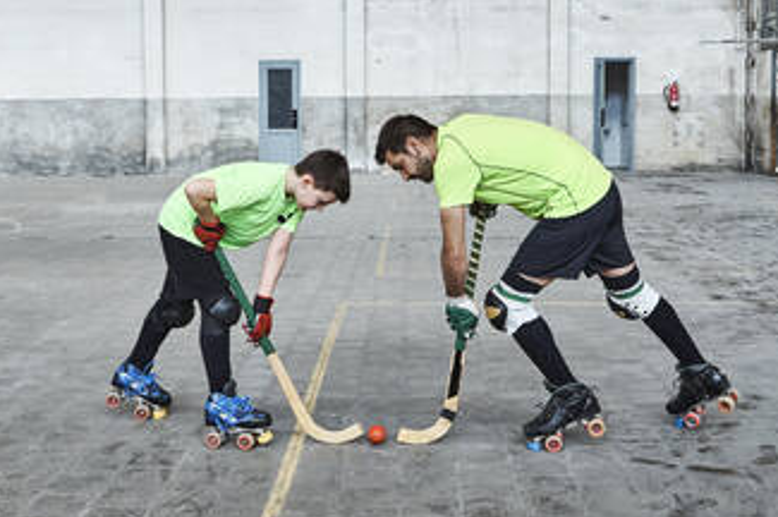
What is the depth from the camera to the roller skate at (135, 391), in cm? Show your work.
Opposite edges: (110, 384), (171, 401)
Physical size parallel to the image plane ≈ 31.6 cm
Size in pixels = sqrt((171 - 110)^2 + (401 - 384)^2) = 63 px
Focal length ≈ 850 px
Distance = focal length * physical size / size in pixels = 850 * 31.6 / 63 = 426.3 cm
